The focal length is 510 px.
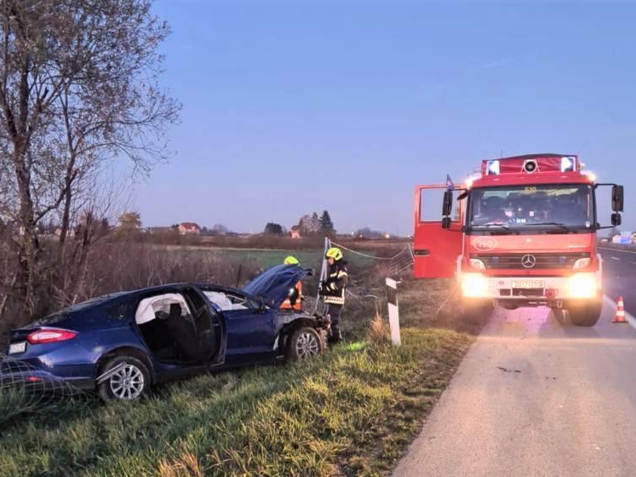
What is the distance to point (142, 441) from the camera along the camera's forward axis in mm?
3940

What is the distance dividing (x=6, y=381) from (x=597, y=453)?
541 cm

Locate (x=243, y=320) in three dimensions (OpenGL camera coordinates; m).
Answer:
(-1.00, -1.09, -6.74)

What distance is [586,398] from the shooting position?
5.17m

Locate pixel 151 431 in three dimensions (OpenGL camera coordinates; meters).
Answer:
(-1.42, -1.64, -4.30)

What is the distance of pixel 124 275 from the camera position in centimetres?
1155

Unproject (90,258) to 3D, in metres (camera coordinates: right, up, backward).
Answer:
(-4.48, -0.40, -9.88)

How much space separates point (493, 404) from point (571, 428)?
2.54 feet

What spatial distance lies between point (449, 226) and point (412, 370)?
4.66 m

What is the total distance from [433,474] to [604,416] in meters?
2.10

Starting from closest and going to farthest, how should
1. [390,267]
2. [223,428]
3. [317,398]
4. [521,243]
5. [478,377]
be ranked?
1. [223,428]
2. [317,398]
3. [478,377]
4. [521,243]
5. [390,267]

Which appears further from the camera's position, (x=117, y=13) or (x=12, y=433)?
(x=117, y=13)

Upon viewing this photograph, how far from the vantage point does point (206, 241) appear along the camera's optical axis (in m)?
23.0

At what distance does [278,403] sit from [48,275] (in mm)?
6672

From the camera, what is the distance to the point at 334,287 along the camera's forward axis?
8.49 meters

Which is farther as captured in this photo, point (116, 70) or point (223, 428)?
point (116, 70)

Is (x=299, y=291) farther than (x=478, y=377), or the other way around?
(x=299, y=291)

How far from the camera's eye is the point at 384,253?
32.2 m

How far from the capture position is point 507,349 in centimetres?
756

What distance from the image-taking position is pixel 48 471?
3586 mm

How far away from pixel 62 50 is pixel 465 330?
862 centimetres

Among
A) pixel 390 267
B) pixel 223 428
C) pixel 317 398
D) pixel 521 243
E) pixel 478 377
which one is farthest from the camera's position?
pixel 390 267

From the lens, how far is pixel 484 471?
3.54 m
